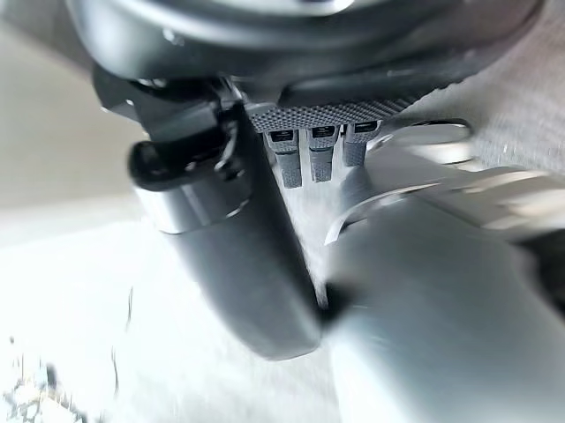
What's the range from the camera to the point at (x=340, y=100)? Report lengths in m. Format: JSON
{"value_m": 0.065}
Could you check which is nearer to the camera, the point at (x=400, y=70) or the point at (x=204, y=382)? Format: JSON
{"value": "point at (x=400, y=70)"}
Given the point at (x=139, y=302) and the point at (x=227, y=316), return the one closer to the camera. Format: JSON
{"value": "point at (x=227, y=316)"}
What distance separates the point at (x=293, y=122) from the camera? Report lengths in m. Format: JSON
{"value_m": 0.075}
